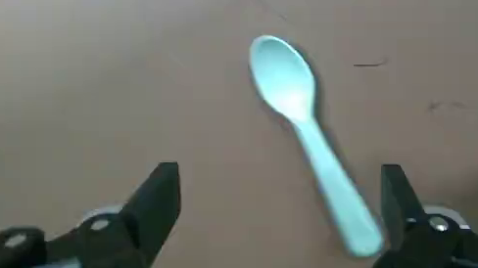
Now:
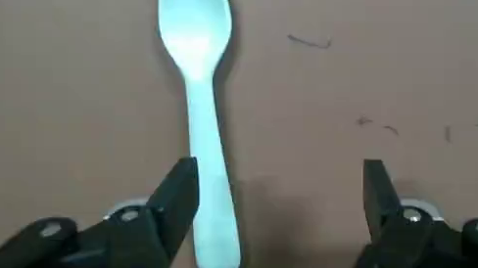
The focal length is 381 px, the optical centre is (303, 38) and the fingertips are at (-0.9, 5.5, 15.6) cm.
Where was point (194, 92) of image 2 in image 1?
[304, 131]
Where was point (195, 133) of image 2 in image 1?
[314, 158]
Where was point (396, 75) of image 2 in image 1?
[445, 63]
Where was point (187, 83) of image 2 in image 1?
[297, 126]
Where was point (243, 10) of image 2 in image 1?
[316, 59]
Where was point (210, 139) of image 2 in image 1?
[327, 160]
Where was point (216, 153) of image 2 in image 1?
[335, 166]
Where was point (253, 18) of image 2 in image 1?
[325, 62]
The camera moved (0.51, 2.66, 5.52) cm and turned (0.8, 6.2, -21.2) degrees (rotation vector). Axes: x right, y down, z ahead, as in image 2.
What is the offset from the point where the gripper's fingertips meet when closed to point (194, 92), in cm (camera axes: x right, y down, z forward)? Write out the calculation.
Match in image 1: (304, 131)
Lens distortion: small
Without the rotation = (304, 131) rotated by (-0.8, -6.2, 21.2) degrees = (228, 124)
Parallax in x = 228 − 194 = 34 px
Pixels from centre = 228 − 303 = -75 px
Depth = (focal length × move right − pixels from centre × move ahead) / parallax = (381 × 0.51 − (-75) × 5.52) / 34 = (194.31 − (-414)) / 34 = 608.31 / 34 = 17.9 cm
Right of the camera = (x − centre x) × depth / focal length = (194 − 303) × 17.9 / 381 = -5.1 cm
Down from the camera = (y − centre y) × depth / focal length = (92 − 38) × 17.9 / 381 = 2.5 cm
Offset = (right, down, depth) − fingertips = (-5.1, 2.5, 17.9) − (-0.9, 5.5, 15.6) = (-4.2, -3.0, 2.3) cm
Between the fingers? no
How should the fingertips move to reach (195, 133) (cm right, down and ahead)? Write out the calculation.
Match in image 1: (314, 158)
Lens distortion: small
Without the rotation = (314, 158) rotated by (-0.8, -6.2, 21.2) degrees = (228, 153)
Parallax in x = 228 − 195 = 33 px
Pixels from centre = 228 − 303 = -75 px
Depth = (focal length × move right − pixels from centre × move ahead) / parallax = (381 × 0.51 − (-75) × 5.52) / 33 = (194.31 − (-414)) / 33 = 608.31 / 33 = 18.4 cm
Right of the camera = (x − centre x) × depth / focal length = (195 − 303) × 18.4 / 381 = -5.2 cm
Down from the camera = (y − centre y) × depth / focal length = (133 − 38) × 18.4 / 381 = 4.6 cm
Offset = (right, down, depth) − fingertips = (-5.2, 4.6, 18.4) − (-0.9, 5.5, 15.6) = (-4.3, -0.9, 2.8) cm
Between the fingers? no
